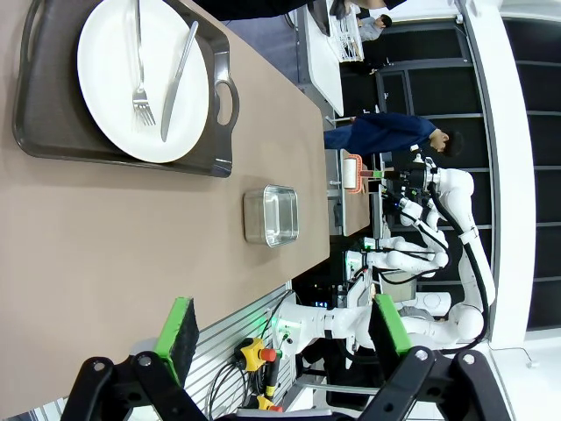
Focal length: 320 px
Looking at this photo, would you say point (x=295, y=172) is nearer to the camera than point (x=408, y=403)? no
camera to point (x=514, y=325) longer than camera to point (x=360, y=100)? no
Okay, point (x=178, y=153) versus point (x=212, y=132): which one's closer to the camera? point (x=178, y=153)
Would you say point (x=450, y=73) lies more than 510cm from where the camera is? no
Give the 3D distance separating point (x=408, y=403) and point (x=450, y=73). Measure in centimeters. around 499.8cm
Judging from the image, how far is point (x=212, y=132) from point (x=295, y=172)? Measure in centimeters. around 43.5cm
